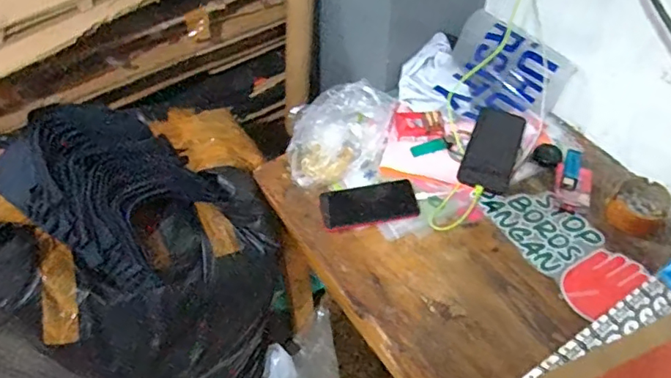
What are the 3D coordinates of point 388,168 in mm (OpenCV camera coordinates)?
(92, -36, 928)

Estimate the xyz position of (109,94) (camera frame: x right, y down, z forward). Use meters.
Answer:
(-0.493, -0.205, 1.171)

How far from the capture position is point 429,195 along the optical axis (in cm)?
88.0

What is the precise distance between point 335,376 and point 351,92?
2.181 feet

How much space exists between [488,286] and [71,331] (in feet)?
1.99

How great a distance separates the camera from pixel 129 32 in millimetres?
1071

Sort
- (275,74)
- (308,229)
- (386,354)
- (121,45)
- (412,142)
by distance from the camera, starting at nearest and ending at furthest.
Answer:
(386,354), (308,229), (412,142), (121,45), (275,74)

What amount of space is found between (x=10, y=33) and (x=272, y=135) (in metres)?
0.66

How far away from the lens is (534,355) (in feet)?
2.32

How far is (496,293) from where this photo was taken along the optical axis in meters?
0.77

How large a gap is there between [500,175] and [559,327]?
253 millimetres

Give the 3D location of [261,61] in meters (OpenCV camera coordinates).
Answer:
(-0.191, -0.331, 1.390)

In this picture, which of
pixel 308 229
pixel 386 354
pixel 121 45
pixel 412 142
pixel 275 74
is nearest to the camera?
pixel 386 354

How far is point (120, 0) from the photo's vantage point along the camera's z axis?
1010mm

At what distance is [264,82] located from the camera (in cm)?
141.5

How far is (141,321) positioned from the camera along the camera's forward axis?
2.669 ft

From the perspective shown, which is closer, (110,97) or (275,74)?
(110,97)

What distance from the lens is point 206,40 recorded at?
4.049 feet

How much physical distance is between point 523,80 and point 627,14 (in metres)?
0.19

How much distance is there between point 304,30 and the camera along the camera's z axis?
1187mm

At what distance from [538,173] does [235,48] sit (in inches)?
30.53

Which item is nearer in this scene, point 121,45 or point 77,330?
point 77,330

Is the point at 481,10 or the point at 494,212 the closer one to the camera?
the point at 494,212
